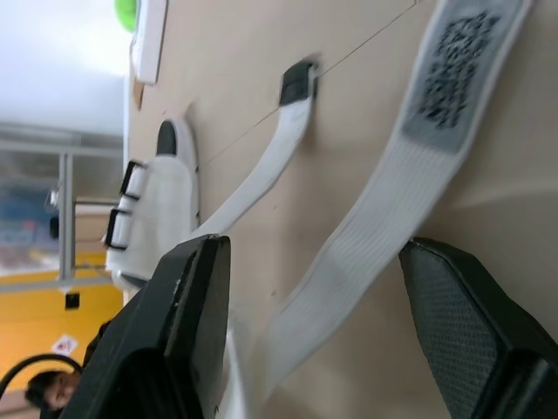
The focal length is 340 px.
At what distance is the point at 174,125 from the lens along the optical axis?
30.2cm

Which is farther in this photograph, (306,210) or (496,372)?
(306,210)

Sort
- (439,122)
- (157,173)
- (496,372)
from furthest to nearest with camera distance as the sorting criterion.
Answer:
(157,173)
(439,122)
(496,372)

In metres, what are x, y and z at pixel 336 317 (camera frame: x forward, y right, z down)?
(0.094, 0.015, 0.029)

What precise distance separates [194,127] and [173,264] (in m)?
0.259

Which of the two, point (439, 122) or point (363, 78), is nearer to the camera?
point (439, 122)

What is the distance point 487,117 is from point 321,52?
0.276 feet

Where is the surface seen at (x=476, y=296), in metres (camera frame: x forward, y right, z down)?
(0.065, 0.037, 0.016)

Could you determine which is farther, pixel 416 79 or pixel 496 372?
pixel 416 79

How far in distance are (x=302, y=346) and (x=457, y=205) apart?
5.8 cm

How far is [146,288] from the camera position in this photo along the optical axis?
6.7 centimetres

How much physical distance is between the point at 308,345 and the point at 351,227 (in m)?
0.037

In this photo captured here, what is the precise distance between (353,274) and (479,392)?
3.9 centimetres

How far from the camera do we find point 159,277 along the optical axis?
0.229ft

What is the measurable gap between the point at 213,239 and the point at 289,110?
91 millimetres

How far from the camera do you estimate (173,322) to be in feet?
0.193

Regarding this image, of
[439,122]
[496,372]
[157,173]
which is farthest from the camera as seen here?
[157,173]

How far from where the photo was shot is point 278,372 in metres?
0.107

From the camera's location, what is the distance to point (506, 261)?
0.077 meters

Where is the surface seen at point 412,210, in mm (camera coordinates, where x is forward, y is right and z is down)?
(89, 34, 0)

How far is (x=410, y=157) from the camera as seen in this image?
9.1 centimetres

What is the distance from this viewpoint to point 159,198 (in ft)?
0.931

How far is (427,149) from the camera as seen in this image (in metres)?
0.088
